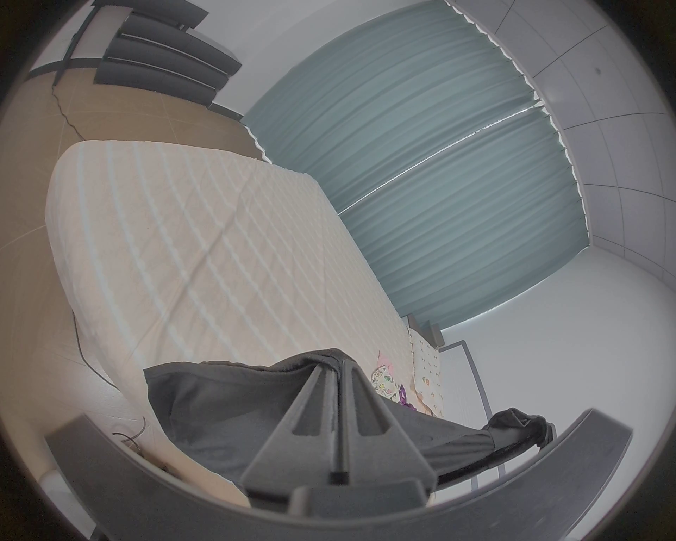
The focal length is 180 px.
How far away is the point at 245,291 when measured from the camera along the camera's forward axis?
420 mm

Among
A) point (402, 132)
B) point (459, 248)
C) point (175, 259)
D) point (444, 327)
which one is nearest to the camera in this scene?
point (175, 259)

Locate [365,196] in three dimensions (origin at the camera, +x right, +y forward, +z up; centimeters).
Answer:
(26.6, 162.3, 68.6)

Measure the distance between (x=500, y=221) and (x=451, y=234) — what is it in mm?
520

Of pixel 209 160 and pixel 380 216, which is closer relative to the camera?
pixel 209 160

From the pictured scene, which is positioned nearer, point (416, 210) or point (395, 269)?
point (416, 210)

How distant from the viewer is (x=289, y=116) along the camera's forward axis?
151.3 cm

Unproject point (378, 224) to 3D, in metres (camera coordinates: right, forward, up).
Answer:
(0.388, 1.686, 0.435)

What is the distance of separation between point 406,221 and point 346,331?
127.7 cm

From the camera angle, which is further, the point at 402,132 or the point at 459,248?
the point at 459,248

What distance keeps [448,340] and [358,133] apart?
2.23 metres

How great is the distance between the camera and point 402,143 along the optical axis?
1.37 metres

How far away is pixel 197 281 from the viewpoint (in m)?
0.32

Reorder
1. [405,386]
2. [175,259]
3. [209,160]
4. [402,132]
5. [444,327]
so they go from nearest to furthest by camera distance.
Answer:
[175,259] → [209,160] → [405,386] → [402,132] → [444,327]

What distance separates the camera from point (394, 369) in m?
0.94

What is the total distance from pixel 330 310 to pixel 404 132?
5.355 feet

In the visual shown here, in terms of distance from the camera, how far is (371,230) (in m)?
1.73

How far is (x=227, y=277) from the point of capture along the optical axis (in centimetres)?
39.2

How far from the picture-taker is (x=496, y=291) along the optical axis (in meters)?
1.57

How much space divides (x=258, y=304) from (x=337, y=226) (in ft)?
3.05

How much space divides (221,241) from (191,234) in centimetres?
8.2

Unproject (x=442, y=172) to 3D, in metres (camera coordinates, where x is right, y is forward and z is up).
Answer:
(0.923, 1.358, 0.868)

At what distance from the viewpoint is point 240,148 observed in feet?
4.65
